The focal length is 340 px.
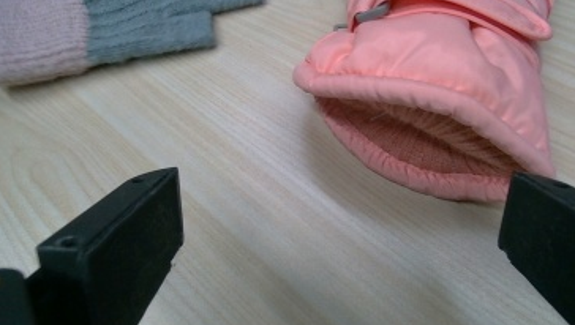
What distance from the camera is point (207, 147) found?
6.19 inches

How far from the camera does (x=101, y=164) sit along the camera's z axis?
0.16m

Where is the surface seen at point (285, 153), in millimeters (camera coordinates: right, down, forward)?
(-1, -4, 151)

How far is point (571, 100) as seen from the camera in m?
0.15

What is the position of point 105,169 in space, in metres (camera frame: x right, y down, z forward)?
(-0.081, 0.003, 0.157)

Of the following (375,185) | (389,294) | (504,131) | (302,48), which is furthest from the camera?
(302,48)

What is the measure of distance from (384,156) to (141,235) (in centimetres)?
9.7

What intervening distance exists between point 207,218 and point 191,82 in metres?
0.07

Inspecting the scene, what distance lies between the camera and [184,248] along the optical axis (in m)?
0.14

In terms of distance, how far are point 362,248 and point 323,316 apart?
2.8 centimetres

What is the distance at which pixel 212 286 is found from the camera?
0.418ft

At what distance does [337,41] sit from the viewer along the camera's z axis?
0.13m

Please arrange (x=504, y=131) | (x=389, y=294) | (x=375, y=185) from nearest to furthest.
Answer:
1. (x=504, y=131)
2. (x=389, y=294)
3. (x=375, y=185)

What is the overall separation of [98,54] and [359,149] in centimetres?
14.4

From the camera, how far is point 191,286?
12.8 centimetres

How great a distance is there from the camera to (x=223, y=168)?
151mm

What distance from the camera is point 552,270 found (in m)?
0.07

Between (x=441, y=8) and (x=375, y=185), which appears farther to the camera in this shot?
(x=375, y=185)

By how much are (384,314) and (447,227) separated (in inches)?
1.59

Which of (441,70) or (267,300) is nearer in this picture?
(441,70)

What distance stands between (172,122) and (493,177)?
14.0cm

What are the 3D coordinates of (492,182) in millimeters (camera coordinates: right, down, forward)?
(77, 7, 124)
